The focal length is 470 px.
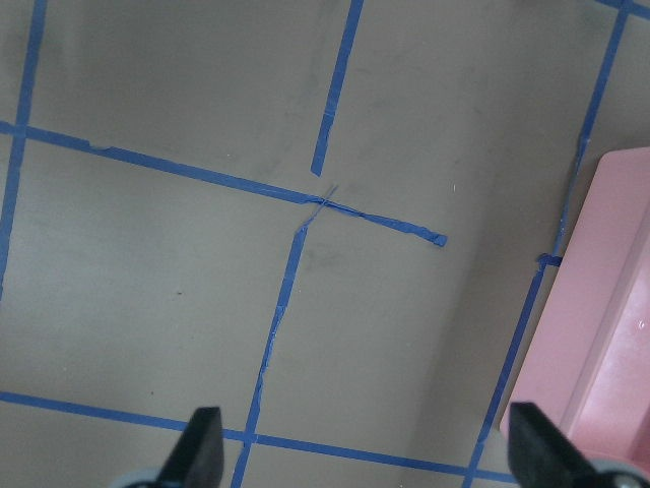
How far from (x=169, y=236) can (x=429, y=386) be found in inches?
11.27

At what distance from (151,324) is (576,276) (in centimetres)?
38.8

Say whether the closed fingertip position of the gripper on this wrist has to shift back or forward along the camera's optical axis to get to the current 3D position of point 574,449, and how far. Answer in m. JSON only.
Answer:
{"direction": "back", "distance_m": 0.045}

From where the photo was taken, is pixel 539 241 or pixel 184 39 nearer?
pixel 184 39

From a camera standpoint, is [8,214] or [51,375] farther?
[51,375]

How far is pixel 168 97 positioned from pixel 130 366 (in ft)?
0.791

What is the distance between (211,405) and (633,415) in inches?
17.36

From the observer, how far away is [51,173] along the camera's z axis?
39.3 cm

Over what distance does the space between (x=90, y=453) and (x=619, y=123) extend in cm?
58.4

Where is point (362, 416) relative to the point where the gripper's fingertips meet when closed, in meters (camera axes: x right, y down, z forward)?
(0.023, 0.110, 0.303)

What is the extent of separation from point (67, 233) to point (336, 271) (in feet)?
0.774

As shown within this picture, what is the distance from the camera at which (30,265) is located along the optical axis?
404 mm

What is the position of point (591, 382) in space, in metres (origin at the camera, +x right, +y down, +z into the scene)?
(0.210, 0.109, 0.373)

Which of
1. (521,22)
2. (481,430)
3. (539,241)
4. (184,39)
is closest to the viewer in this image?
(184,39)

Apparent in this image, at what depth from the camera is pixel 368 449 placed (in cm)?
47.1

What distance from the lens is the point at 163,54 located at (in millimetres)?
387

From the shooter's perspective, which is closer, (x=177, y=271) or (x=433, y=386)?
(x=177, y=271)

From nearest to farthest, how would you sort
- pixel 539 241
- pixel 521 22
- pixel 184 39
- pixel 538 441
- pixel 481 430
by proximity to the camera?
1. pixel 538 441
2. pixel 184 39
3. pixel 521 22
4. pixel 539 241
5. pixel 481 430

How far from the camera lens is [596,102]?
0.434 m

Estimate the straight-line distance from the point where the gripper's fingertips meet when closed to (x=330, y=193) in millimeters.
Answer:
282

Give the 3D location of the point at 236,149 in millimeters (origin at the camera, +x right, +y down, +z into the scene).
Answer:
(-78, -82, 406)

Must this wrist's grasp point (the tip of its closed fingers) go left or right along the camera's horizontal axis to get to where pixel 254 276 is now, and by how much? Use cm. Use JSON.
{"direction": "left", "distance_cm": 7.7}

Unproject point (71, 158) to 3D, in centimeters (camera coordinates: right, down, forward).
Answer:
(-21.2, -7.3, 39.2)

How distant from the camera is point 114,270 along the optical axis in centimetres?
41.3

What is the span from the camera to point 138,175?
0.401 m

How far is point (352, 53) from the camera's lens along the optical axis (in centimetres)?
40.3

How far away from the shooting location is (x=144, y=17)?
1.247 ft
